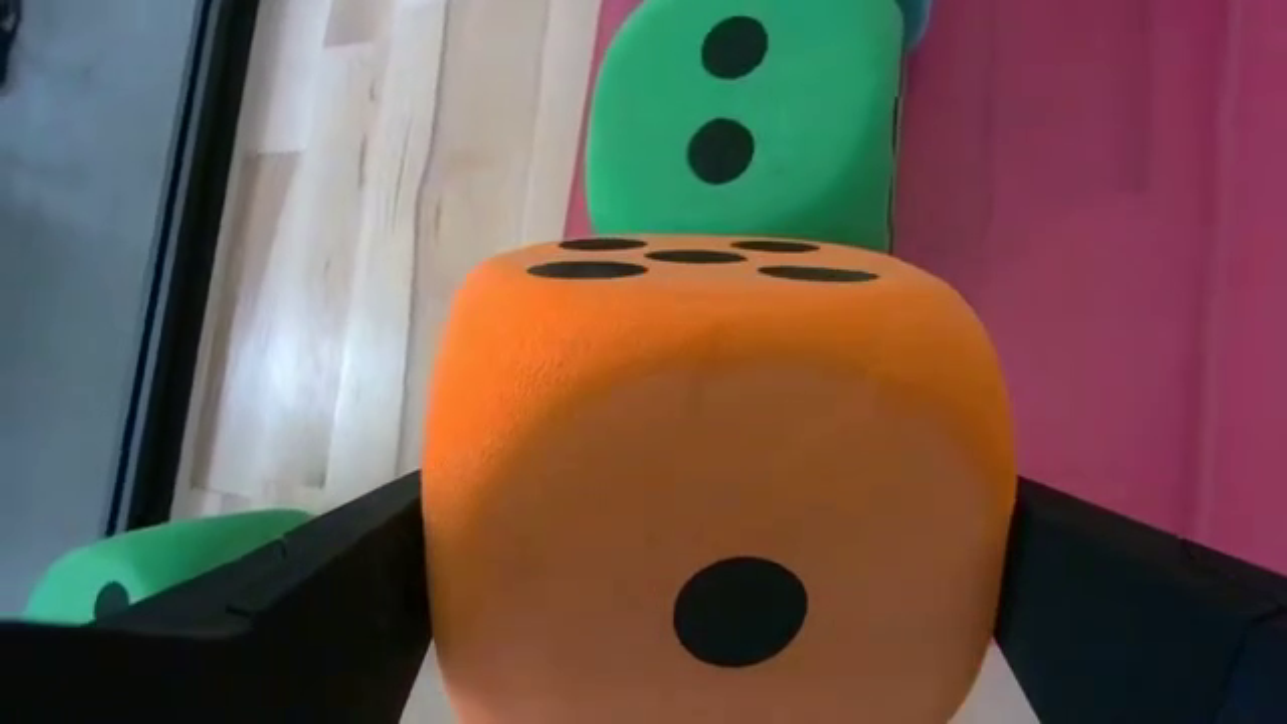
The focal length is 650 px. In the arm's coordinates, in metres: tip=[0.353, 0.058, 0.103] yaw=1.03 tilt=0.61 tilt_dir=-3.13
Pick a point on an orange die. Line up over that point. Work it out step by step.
Orange die: at (718, 495)
Spot straight below the gripper: (709, 480)
Gap right in the image: about 0.009 m
Gap up in the image: about -0.002 m
Image right, in the arm's axes = (cos(yaw), sin(yaw)) = (cos(1.03), sin(1.03)) = (0.515, 0.857)
Image up, in the arm's axes = (-sin(yaw), cos(yaw)) = (-0.857, 0.515)
Move = gap right * image right + gap up * image up = 0.009 * (0.515, 0.857) + (-0.002) * (-0.857, 0.515) = (0.006, 0.007) m
New position = tip + move = (0.353, 0.058) + (0.006, 0.007) = (0.359, 0.065) m
Distance to move = sqrt(0.006^2 + 0.007^2) = 0.009 m
Lined up before the move (within 0.02 m)? 0.009 < 0.02, so yes
